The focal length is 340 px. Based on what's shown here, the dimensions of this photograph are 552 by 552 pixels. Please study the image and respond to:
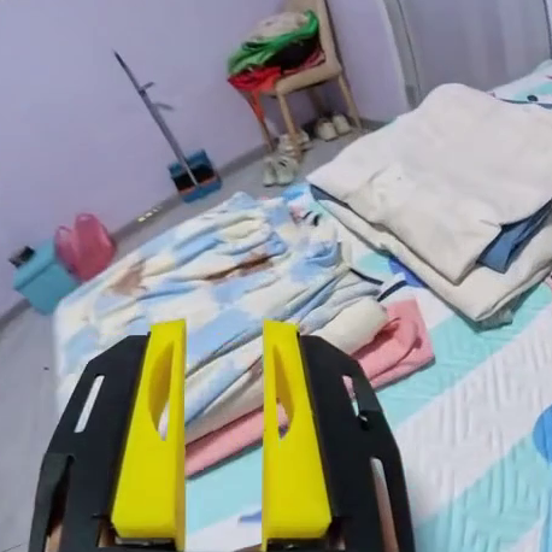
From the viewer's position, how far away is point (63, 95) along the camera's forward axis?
4.908 ft

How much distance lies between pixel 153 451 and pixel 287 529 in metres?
0.034

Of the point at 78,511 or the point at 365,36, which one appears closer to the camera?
the point at 78,511

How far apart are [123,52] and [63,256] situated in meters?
1.194

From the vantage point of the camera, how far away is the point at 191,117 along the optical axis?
6.121ft

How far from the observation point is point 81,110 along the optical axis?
5.179ft

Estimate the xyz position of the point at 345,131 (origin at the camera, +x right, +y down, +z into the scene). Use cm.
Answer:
(42.8, -86.0, 196.5)

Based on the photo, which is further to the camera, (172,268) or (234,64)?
(234,64)

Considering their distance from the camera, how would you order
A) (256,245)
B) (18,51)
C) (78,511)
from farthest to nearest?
(18,51) → (256,245) → (78,511)

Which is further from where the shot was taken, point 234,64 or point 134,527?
point 234,64

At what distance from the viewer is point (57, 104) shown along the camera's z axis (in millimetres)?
1502

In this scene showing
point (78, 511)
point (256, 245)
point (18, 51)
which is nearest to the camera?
point (78, 511)

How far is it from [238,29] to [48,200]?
149.1 centimetres

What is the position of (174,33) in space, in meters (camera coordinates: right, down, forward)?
(-0.499, -1.369, 1.596)

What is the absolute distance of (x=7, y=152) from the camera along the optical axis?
147.7 centimetres

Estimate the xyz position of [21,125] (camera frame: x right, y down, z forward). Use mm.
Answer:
(-1347, -893, 1455)

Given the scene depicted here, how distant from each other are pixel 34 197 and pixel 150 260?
5.976ft

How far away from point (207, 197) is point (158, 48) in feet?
2.984

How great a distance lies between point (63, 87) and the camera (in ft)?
4.840

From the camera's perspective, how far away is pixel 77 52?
1.423 meters

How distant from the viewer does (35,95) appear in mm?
1422

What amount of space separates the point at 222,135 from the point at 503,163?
1.901 meters

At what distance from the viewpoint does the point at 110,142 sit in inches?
68.23
